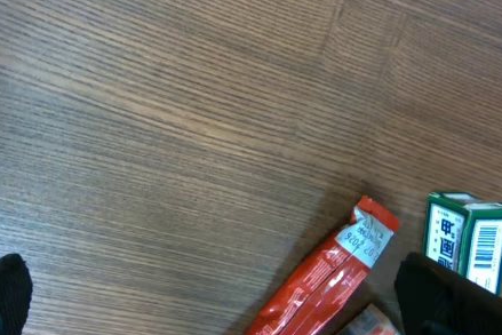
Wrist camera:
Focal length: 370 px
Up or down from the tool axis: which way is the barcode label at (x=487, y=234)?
down
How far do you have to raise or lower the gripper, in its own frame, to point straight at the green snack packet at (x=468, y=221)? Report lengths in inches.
1.8 down
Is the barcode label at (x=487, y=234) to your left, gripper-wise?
no
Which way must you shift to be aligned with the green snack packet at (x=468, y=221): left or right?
right
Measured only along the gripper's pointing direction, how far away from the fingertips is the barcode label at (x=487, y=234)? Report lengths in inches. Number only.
3.0
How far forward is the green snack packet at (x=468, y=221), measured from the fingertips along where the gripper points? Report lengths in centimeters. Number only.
8.0
